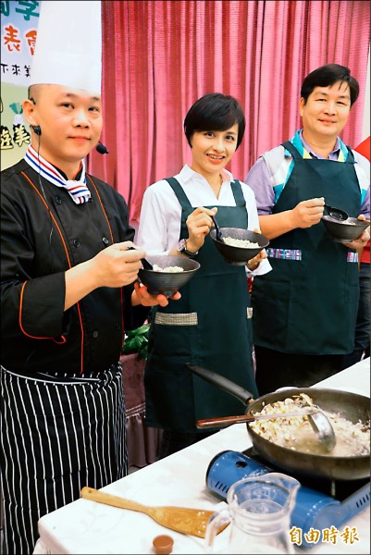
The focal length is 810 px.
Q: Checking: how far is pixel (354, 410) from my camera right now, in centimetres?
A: I'd say 175.8cm.
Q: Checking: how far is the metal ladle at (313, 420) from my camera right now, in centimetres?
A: I'd say 161.5cm.
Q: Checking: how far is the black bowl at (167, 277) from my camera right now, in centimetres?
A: I'd say 200.0cm.
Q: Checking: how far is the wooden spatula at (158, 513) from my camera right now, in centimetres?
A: I'd say 157.3cm.
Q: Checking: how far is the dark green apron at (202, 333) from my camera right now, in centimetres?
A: I'd say 250.7cm.
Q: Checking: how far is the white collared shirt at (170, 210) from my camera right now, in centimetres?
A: I'd say 244.3cm.
